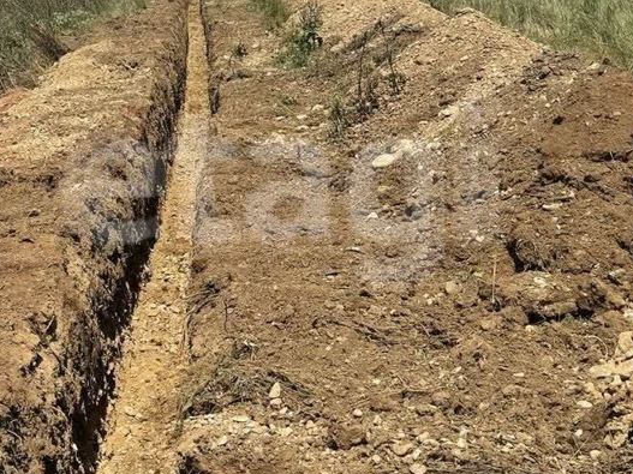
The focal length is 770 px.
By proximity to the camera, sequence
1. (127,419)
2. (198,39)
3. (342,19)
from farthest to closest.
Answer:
(198,39) → (342,19) → (127,419)

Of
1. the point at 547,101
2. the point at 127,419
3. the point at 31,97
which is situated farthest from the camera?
the point at 31,97

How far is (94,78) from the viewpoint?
8.93 m

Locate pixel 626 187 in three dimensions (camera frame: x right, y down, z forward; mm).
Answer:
(1799, -291, 4523)

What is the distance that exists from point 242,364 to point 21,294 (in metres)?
1.34

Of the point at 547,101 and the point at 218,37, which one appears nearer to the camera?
the point at 547,101

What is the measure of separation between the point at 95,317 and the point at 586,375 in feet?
9.02

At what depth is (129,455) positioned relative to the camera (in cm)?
401

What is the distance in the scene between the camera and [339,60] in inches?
358

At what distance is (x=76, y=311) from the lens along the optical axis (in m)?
4.37

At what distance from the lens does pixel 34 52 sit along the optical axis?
33.8ft

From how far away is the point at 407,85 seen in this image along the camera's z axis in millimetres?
7242

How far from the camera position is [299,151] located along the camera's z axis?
6.80 m

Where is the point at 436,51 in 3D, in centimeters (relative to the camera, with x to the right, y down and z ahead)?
(120, -186, 761)

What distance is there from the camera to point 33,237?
488 centimetres

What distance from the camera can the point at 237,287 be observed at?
4.71 m

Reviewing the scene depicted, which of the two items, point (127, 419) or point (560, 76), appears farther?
point (560, 76)

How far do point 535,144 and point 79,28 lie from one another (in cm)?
1007

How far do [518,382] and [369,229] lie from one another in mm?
1861

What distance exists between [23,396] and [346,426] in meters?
1.50

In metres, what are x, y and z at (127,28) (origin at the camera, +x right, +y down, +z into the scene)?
(-3.10, -3.43, 12.29)

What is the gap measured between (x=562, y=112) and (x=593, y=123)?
0.29 meters

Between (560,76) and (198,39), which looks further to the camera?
(198,39)
